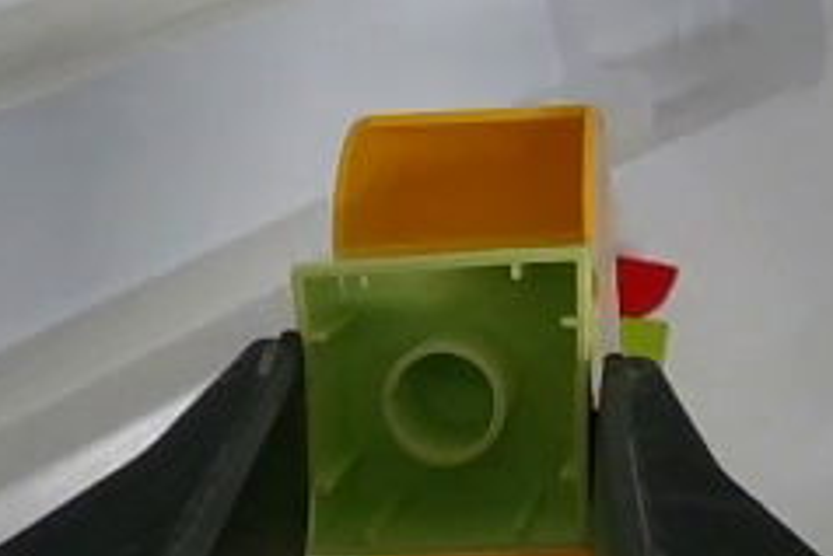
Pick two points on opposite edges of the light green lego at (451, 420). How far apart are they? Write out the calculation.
Real span ≈ 3.3 cm
Edge pixels: (443, 255), (459, 552)
Span in the image = sqrt((459 - 443)^2 + (552 - 255)^2) = 297 px
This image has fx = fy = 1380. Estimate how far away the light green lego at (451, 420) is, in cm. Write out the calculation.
Depth = focal length * real span / span in the image = 1380 * 3.3 / 297 = 15.3 cm
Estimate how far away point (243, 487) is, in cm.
10.9
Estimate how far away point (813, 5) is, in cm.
48.3
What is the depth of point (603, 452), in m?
0.123
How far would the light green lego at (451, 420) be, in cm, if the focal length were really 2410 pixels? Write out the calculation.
Depth = focal length * real span / span in the image = 2410 * 3.3 / 297 = 26.8 cm
